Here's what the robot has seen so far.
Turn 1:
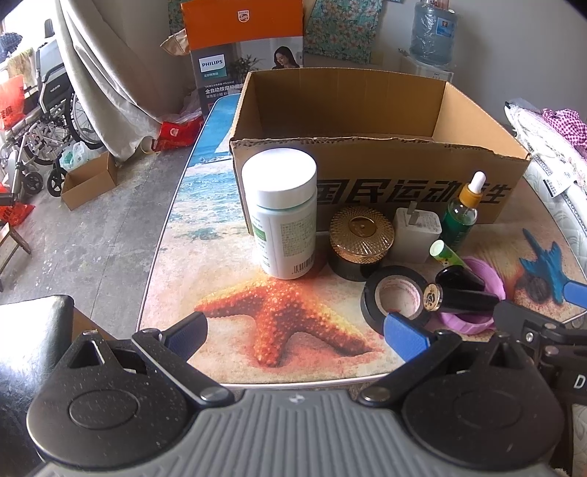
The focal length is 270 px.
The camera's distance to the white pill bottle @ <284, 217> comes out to 19.5 cm.
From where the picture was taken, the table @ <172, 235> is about 30.6 cm away.
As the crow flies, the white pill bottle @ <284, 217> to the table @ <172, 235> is 17.9 cm.
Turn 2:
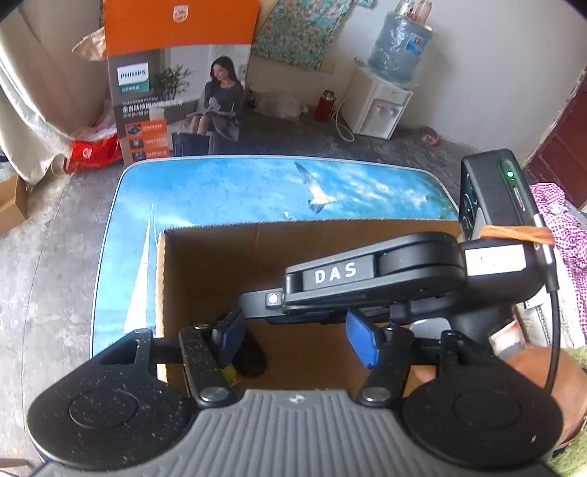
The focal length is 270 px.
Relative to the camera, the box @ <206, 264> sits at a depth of 23.5 cm.
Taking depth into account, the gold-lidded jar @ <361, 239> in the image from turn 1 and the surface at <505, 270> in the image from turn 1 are 20.3 cm apart.
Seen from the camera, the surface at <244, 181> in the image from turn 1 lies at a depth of 18.5 cm.
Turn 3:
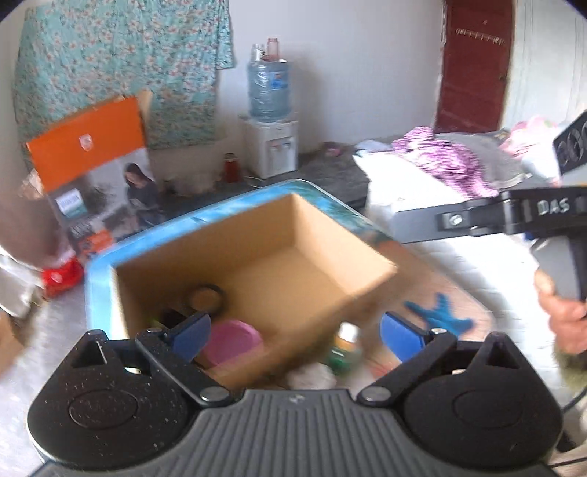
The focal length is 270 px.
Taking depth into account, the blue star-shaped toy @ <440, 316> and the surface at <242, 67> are 177.7 cm apart.
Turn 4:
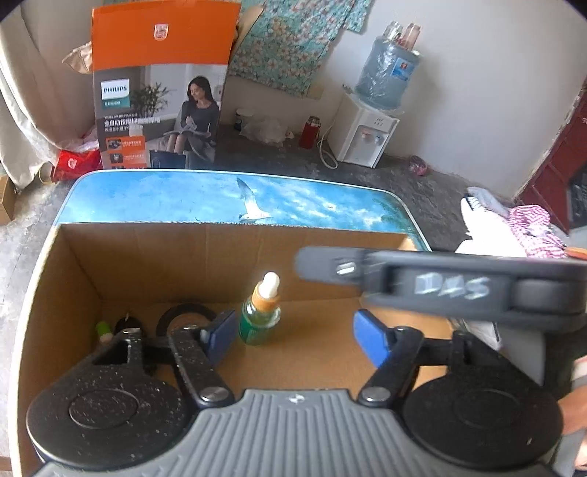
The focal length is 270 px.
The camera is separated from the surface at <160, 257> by 21.5 cm.
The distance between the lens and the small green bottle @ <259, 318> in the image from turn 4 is 23.2 cm.
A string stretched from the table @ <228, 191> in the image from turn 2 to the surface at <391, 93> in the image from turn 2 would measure 134.6 cm.
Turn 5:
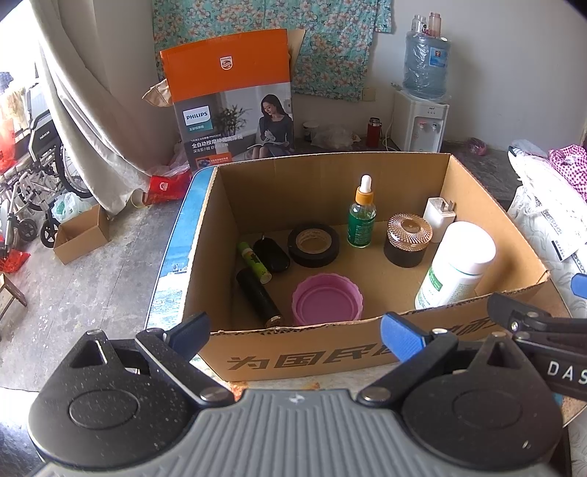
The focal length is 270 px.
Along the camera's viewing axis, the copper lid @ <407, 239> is 31.6 cm out.
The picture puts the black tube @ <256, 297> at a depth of 30.4 cm.
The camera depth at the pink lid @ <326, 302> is 30.8 cm.
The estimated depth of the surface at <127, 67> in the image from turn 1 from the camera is 88.0 cm.
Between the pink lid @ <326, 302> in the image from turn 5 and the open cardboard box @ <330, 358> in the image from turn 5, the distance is 9.9 cm.
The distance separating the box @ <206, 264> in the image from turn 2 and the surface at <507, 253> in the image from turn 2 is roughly 22.5 cm.
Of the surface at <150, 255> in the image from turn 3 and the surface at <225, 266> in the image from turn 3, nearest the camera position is the surface at <150, 255> in the image from turn 3.
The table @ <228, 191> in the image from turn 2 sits 37.8 cm from the camera.
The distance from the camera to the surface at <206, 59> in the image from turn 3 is 131.5 cm.
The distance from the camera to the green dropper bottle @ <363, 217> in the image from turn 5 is 33.4 cm.
